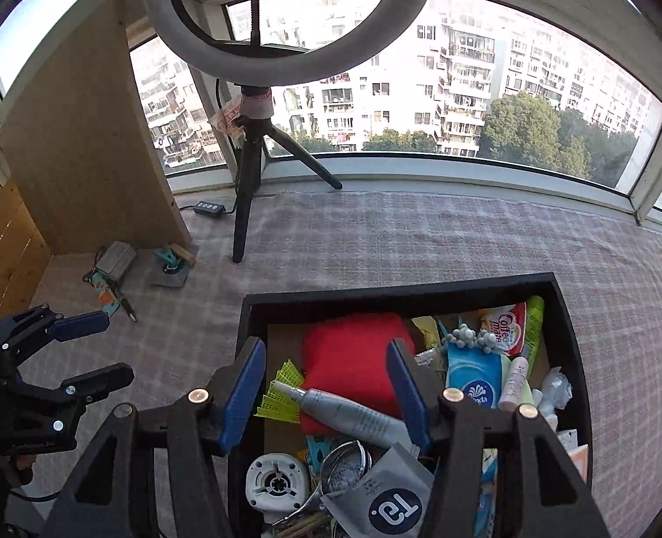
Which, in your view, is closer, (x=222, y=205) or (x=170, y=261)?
(x=170, y=261)

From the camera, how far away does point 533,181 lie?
371mm

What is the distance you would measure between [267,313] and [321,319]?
56 mm

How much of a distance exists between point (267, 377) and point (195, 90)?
16.75 inches

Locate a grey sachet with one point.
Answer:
(386, 508)

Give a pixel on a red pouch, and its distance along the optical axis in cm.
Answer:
(346, 353), 22.1 cm

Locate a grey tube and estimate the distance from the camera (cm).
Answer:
(351, 415), 17.8 cm

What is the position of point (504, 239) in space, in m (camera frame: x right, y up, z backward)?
(0.246, 0.043, -0.328)

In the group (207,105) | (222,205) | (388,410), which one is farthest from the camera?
(222,205)

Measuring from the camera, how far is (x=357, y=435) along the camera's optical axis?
17.2 cm

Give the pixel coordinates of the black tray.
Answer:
[254,331]

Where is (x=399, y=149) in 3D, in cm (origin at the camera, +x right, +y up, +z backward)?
(11.3, 19.7, -40.9)

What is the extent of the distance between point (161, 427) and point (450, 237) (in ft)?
1.187

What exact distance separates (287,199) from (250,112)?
179 mm

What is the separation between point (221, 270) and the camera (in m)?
0.347

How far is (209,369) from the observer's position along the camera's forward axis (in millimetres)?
271

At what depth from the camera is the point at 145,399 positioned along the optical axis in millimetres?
251

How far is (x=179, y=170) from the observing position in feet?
1.508

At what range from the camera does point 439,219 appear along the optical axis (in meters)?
0.358

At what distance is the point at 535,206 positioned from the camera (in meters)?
0.357

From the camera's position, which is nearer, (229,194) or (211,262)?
(211,262)
